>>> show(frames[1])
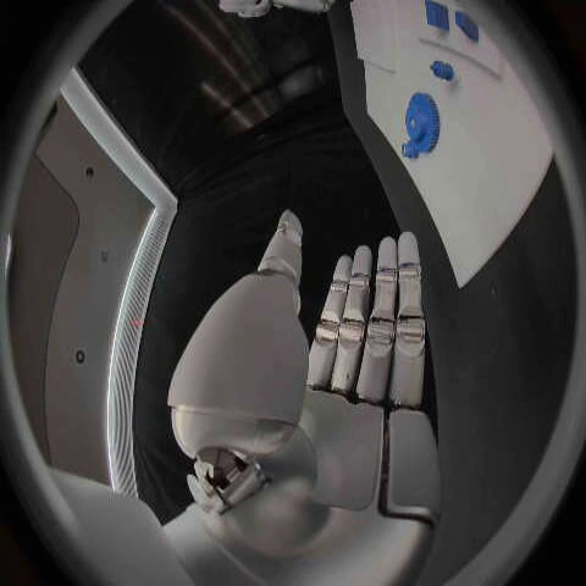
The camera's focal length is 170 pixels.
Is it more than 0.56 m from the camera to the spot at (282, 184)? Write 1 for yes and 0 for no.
1
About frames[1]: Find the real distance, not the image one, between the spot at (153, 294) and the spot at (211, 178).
1.077 m
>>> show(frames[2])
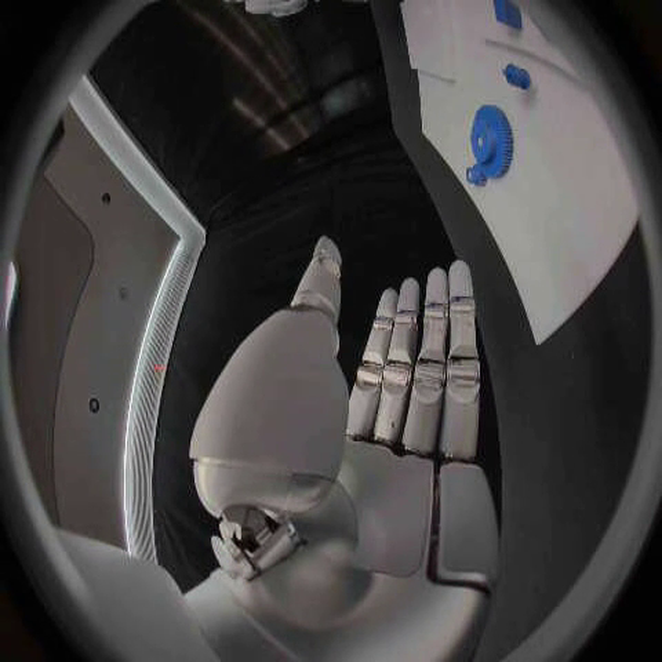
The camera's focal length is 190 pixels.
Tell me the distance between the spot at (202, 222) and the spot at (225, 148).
0.860 m
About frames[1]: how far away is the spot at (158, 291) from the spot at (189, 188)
0.997 m
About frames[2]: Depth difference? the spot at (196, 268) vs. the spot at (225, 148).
0.488 m
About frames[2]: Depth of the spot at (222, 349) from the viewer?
0.914 m
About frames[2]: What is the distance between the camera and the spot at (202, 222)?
1.585 m
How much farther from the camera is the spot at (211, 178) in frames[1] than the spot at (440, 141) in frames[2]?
1.194 m
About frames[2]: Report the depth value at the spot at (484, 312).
0.215 m
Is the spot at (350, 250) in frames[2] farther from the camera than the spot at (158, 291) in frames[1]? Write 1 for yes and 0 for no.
0
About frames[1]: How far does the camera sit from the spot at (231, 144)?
1.170 m
